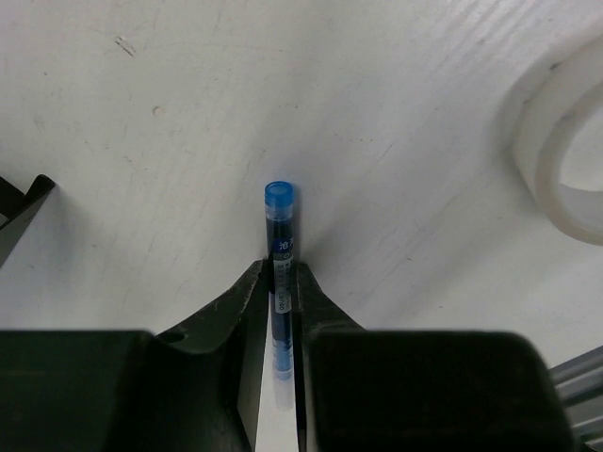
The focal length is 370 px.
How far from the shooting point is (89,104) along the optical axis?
0.395ft

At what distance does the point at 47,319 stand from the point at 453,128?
230 mm

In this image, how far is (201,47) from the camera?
0.103 meters

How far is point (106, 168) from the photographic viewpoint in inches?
5.33

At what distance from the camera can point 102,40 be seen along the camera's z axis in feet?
0.350

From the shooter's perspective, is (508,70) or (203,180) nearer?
(508,70)

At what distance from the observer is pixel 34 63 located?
115 mm

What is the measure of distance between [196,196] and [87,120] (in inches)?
1.73

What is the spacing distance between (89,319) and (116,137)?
12.2cm

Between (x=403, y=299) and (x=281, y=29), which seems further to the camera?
(x=403, y=299)

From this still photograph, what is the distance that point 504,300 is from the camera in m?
0.140

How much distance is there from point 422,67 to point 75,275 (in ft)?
0.578

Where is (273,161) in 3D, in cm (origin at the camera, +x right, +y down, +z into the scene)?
(-0.7, -2.2, 12.1)

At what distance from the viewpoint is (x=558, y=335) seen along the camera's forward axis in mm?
146

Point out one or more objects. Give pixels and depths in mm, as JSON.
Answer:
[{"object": "blue pen", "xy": [280, 204], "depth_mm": 124}]

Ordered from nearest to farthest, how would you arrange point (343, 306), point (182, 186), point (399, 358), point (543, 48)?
point (399, 358) → point (543, 48) → point (182, 186) → point (343, 306)

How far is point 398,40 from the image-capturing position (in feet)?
0.306

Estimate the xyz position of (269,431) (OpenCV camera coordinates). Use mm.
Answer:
(-17, 138, 250)
